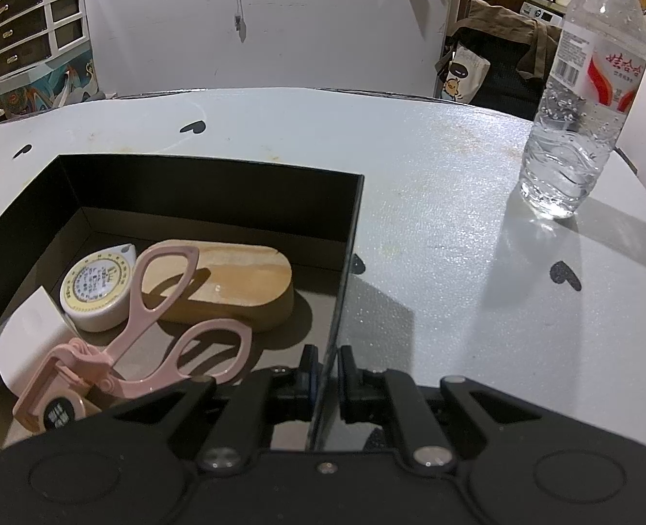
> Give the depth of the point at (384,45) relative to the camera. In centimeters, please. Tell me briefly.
From the viewpoint of this photo, the point at (384,45) is 84.5 cm away.
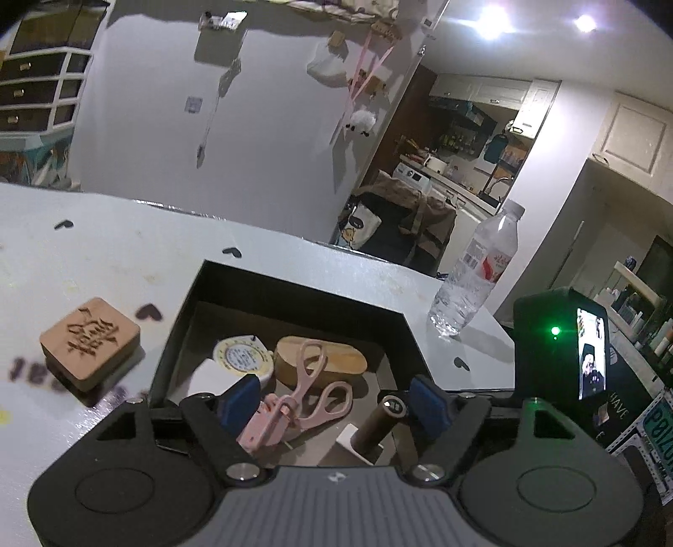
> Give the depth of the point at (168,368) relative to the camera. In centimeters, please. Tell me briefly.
From the viewpoint of this photo, the point at (168,368) is 17.6 cm away.
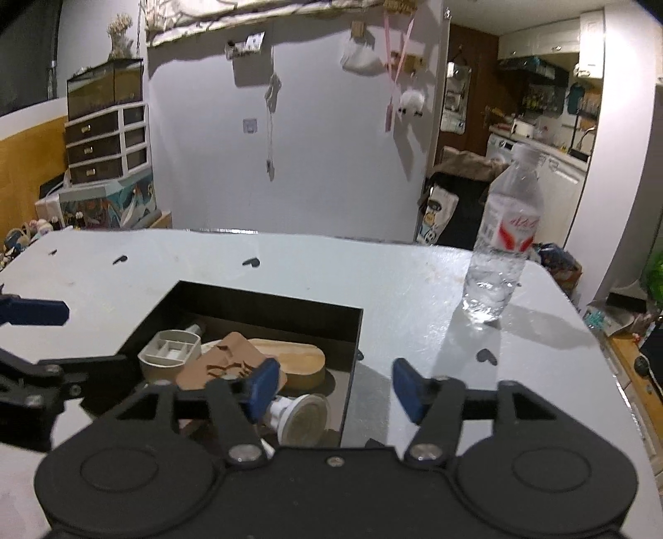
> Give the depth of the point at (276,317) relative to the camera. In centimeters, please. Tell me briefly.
From the viewpoint of this photo, the point at (276,317) is 29.0 cm away.
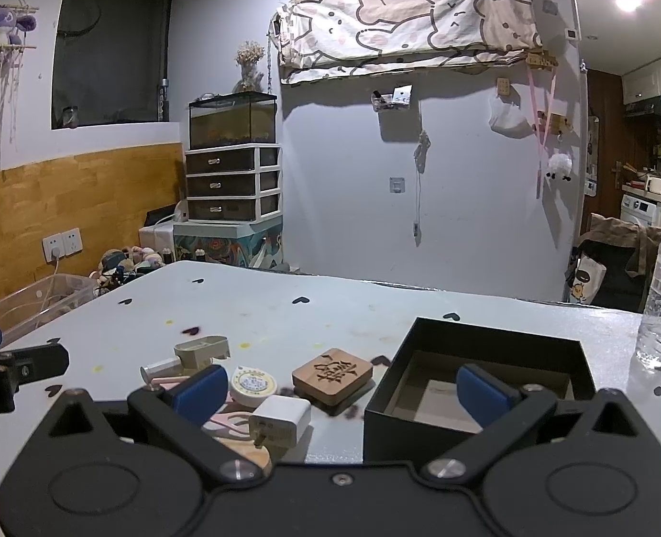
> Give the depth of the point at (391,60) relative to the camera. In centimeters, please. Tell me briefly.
From the viewpoint of this photo, the point at (391,60) is 103.2 cm away.
